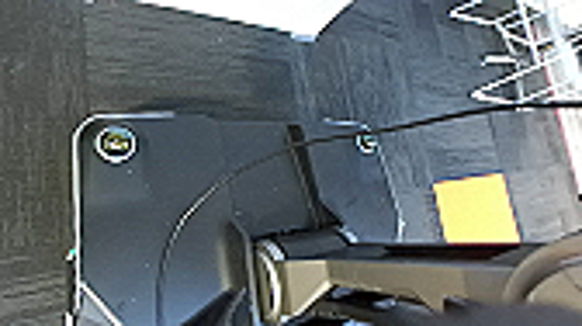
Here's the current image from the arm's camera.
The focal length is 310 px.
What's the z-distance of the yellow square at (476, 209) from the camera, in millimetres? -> 1396 millimetres
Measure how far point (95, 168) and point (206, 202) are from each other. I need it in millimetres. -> 170 millimetres
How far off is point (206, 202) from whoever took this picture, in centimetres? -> 52.3 centimetres
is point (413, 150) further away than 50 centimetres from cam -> yes
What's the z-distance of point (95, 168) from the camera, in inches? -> 17.8 inches
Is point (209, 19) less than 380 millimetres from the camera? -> no
